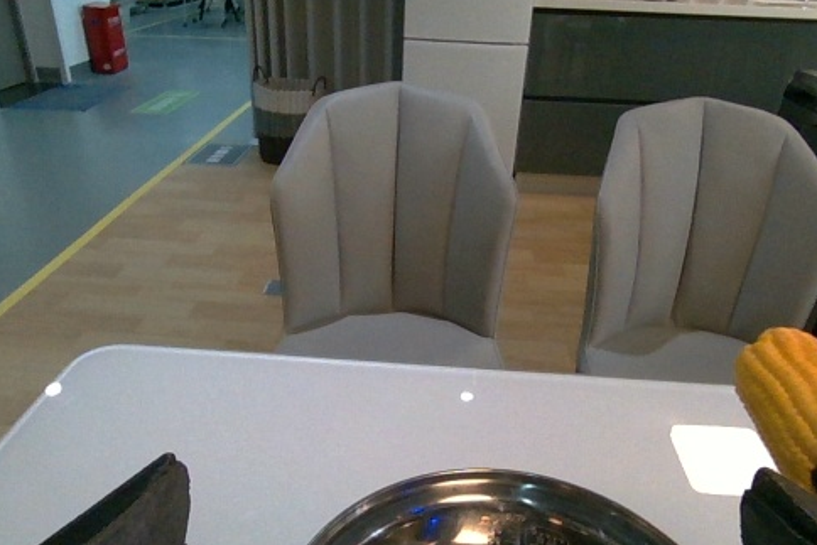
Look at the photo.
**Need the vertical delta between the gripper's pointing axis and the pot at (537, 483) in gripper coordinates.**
Down: 0.217m.

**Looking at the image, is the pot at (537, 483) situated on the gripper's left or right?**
Right.

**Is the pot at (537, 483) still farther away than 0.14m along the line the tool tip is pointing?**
Yes.

